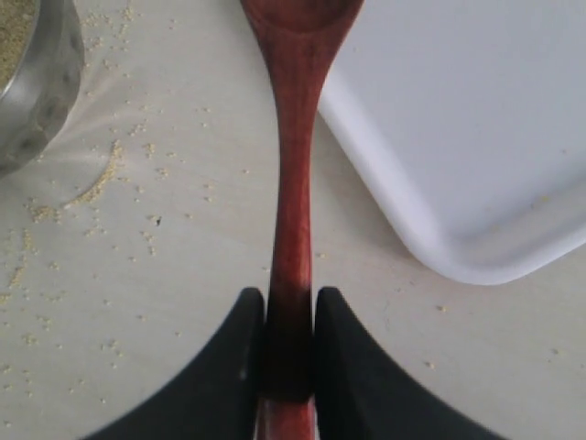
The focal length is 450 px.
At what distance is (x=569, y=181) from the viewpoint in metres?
0.19

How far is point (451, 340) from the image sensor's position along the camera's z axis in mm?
182

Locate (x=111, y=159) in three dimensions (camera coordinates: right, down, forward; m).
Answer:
(-0.092, -0.021, 0.232)

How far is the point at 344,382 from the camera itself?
2.95 inches

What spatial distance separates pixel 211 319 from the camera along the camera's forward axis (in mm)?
202

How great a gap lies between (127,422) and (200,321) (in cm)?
14.3

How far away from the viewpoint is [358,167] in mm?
202

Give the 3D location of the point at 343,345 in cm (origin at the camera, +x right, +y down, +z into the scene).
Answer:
(1.0, 2.8, 8.7)

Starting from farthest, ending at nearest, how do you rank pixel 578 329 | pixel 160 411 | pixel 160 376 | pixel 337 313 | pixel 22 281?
1. pixel 22 281
2. pixel 160 376
3. pixel 578 329
4. pixel 337 313
5. pixel 160 411

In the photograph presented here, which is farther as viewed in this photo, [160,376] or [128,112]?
[128,112]

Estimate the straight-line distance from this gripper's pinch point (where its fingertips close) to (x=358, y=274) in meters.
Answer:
0.08

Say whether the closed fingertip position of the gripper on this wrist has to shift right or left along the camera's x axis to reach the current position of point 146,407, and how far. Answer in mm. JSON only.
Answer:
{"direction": "left", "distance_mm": 21}

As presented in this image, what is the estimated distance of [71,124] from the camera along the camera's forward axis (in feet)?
0.79

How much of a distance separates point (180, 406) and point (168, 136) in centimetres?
18.1

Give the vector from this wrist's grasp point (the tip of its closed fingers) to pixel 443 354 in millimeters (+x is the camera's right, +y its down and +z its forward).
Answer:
(62, 29, 61)

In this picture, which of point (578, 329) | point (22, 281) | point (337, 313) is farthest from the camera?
point (22, 281)

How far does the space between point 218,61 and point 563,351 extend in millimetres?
202

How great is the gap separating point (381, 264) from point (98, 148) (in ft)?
0.51

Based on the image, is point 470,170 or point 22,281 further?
point 22,281

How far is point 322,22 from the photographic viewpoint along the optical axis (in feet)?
0.39

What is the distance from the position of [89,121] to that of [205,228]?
9.0 centimetres

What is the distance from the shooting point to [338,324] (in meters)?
0.09

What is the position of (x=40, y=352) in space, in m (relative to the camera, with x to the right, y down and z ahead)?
(-0.117, 0.071, 0.213)

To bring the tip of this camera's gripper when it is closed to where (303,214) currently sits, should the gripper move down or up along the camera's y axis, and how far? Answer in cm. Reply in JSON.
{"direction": "up", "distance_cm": 2.9}

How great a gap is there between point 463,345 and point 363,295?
43 millimetres

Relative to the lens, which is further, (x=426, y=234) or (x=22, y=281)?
(x=22, y=281)

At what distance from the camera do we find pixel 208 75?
9.22 inches
